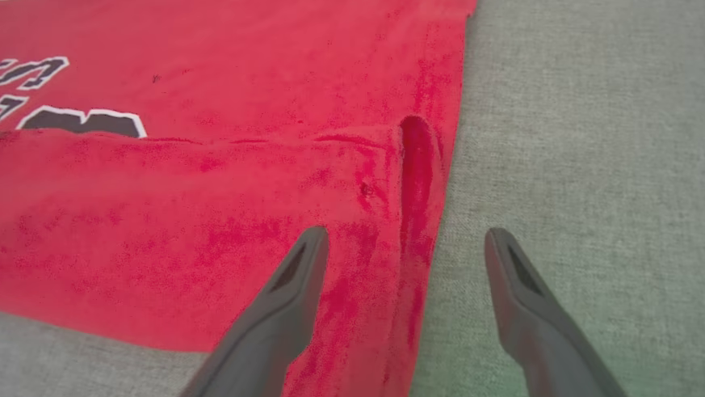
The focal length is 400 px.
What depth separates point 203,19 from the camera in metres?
0.241

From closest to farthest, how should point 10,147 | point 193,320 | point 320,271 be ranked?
1. point 320,271
2. point 193,320
3. point 10,147

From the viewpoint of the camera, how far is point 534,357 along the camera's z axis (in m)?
0.075

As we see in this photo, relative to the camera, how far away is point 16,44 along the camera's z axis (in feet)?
0.904

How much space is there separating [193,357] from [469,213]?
111 mm

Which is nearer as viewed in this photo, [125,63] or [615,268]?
[615,268]

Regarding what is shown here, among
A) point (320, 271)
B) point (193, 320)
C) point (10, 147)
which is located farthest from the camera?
point (10, 147)

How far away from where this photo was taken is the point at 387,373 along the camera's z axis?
12.8 centimetres

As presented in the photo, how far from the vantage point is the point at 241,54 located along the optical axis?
21.7 cm

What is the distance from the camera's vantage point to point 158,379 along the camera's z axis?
5.95 inches

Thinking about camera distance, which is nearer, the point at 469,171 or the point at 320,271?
the point at 320,271

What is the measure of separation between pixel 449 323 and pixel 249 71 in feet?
0.493

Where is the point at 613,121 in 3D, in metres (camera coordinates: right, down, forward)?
(0.111, -0.032, 0.156)

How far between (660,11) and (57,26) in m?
0.367

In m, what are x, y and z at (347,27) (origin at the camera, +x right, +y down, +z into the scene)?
(-0.002, -0.090, 0.209)

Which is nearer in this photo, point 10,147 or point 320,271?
point 320,271

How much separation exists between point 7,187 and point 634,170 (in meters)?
0.269

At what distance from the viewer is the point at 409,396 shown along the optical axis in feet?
0.426

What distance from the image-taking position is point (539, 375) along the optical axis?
0.236ft

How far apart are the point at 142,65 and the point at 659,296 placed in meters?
0.265

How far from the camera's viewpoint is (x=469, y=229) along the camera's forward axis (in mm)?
147

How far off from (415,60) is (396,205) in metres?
0.077

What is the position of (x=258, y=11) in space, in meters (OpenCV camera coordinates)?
(-0.055, -0.109, 0.234)
